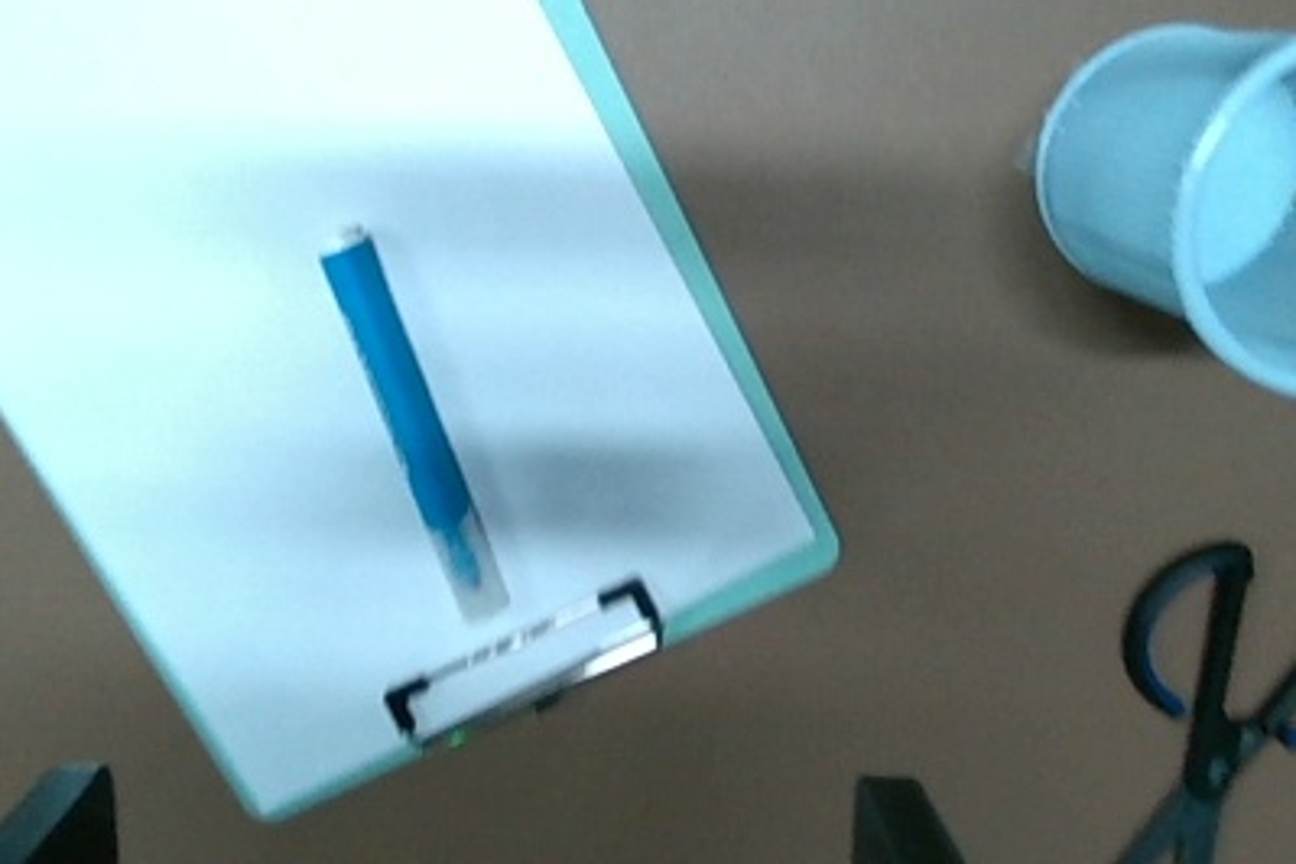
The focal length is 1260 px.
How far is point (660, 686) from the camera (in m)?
0.425
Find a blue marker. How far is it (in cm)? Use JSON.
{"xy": [352, 264], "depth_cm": 37.6}
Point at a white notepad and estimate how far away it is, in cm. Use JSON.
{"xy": [251, 11], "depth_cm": 37.1}
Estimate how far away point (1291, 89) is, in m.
0.367
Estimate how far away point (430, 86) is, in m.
0.376
